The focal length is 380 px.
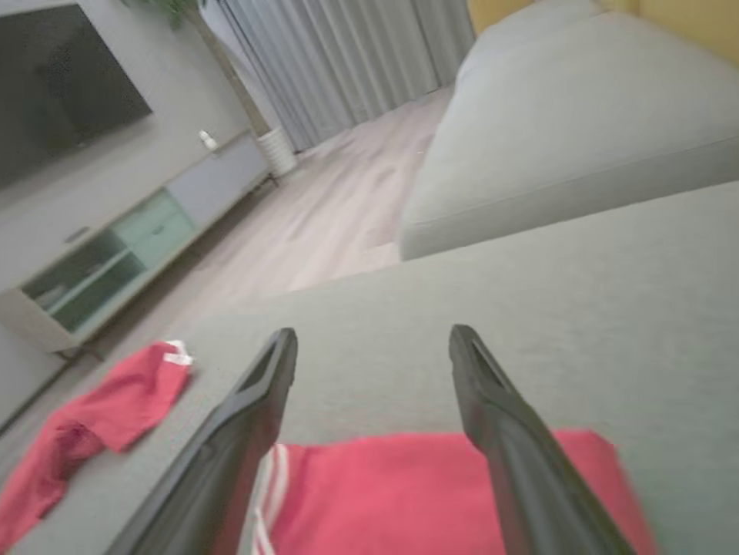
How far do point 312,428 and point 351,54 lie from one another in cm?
393.1

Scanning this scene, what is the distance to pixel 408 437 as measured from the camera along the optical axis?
19.8 cm

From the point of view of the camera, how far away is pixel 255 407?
0.259 feet

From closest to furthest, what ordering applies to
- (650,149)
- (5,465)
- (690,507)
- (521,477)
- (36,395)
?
(521,477)
(690,507)
(650,149)
(5,465)
(36,395)

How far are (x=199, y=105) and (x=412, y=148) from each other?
1949mm

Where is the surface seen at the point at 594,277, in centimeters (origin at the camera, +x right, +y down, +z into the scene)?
(17.6, 0.0, 29.6)

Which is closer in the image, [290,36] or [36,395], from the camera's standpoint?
[36,395]

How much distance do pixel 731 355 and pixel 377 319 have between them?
0.864ft

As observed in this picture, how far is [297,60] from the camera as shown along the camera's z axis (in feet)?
12.215

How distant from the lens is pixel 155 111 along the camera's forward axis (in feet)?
9.194

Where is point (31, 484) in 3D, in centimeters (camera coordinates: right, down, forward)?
(-39.5, 24.0, 40.7)

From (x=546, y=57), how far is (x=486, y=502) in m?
1.147

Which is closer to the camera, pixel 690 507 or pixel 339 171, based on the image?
pixel 690 507

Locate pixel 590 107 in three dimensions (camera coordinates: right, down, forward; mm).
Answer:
(357, -274, 629)

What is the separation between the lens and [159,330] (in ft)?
6.066

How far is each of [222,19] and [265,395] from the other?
435.5 centimetres

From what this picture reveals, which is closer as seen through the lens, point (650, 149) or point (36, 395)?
point (650, 149)

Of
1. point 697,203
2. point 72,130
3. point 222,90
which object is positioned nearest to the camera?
point 697,203

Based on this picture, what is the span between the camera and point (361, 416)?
11.21 inches

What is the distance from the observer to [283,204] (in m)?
2.723

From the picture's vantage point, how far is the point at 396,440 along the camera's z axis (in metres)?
0.199

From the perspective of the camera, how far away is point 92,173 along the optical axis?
2332 millimetres

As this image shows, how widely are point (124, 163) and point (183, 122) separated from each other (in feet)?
2.212
